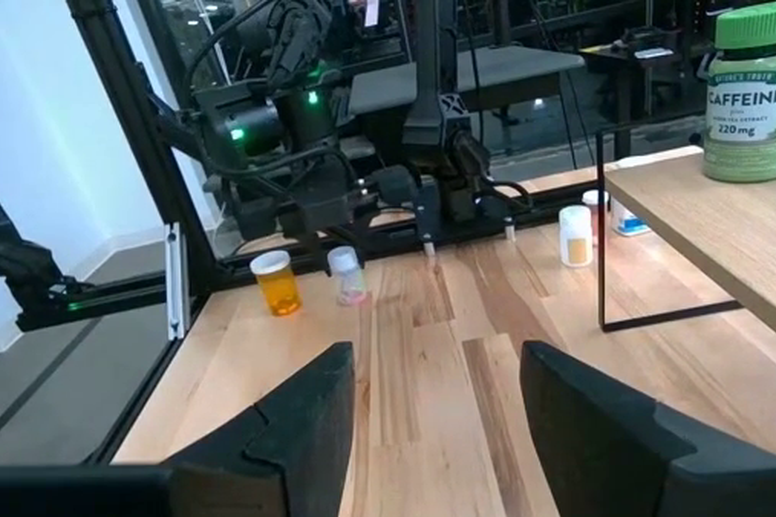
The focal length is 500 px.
> Looking through the gripper camera, what's the vertical distance between the gripper's aim line and the green bottle?
up 2.8 inches
> Determine the left-right offset of the green bottle from the fingertips.
right 7.7 inches
> How far must the jaws travel forward to reach the level of the green bottle?
8.3 inches
